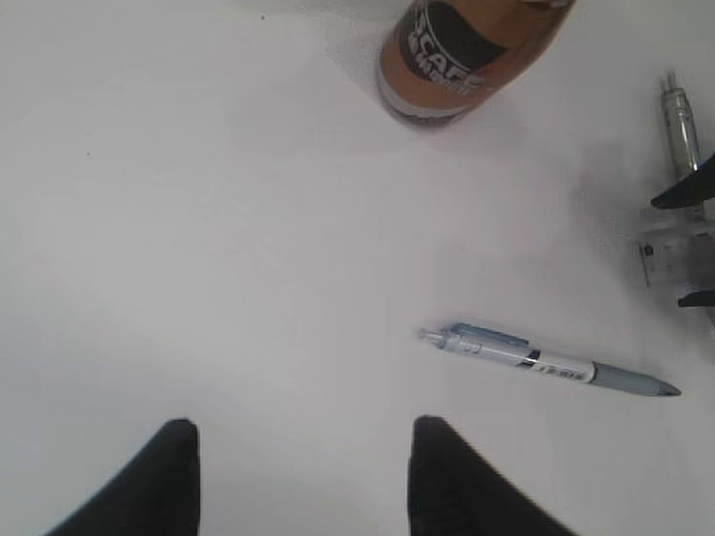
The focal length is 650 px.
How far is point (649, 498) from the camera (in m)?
0.335
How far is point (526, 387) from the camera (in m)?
0.327
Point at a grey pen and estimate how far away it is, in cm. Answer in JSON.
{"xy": [465, 339], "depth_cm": 31.3}
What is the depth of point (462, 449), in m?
0.104
